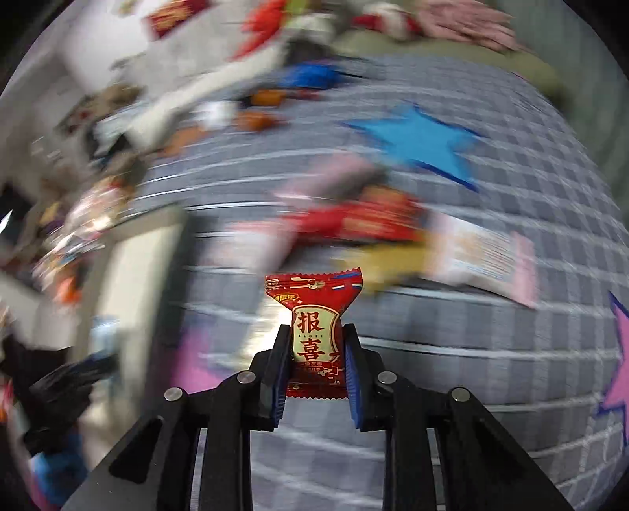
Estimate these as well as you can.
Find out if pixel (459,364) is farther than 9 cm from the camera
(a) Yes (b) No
(a) Yes
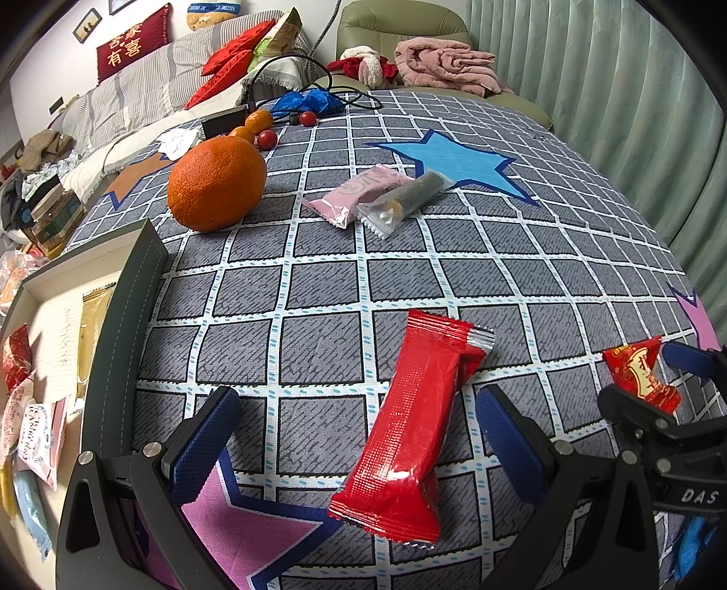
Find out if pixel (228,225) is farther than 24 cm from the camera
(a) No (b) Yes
(a) No
